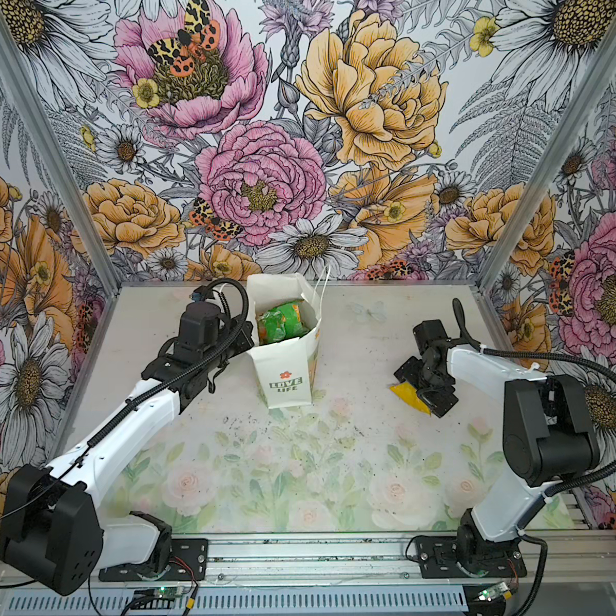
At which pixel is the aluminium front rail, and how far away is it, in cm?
(352, 560), 76.9 cm
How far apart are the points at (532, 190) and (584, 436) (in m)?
0.741
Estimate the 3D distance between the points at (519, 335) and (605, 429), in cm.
34.4
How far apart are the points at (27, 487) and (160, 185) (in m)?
0.793
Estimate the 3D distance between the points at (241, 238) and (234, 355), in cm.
50.7
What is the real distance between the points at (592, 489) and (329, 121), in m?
1.008
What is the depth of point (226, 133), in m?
0.917
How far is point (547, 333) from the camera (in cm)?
100.0
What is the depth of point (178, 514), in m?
0.812
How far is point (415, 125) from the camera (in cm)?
90.4
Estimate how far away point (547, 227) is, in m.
0.994
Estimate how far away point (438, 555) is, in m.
0.753
